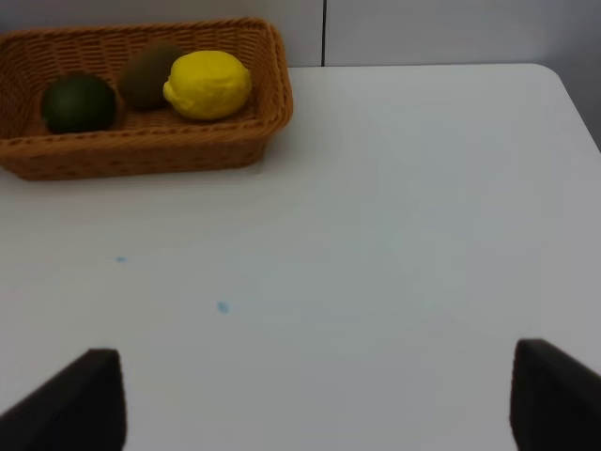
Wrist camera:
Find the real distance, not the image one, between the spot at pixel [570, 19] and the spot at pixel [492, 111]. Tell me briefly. ~14.4 cm
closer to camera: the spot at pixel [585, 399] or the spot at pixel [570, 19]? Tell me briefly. The spot at pixel [585, 399] is closer.
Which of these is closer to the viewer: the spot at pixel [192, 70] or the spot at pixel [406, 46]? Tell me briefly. The spot at pixel [192, 70] is closest.
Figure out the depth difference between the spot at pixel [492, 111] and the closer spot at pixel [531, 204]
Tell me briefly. My estimate is 9.7 cm.
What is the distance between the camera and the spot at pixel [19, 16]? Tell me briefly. It's about 59.8 cm away.
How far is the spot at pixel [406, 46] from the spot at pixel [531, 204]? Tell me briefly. About 24.7 cm apart.
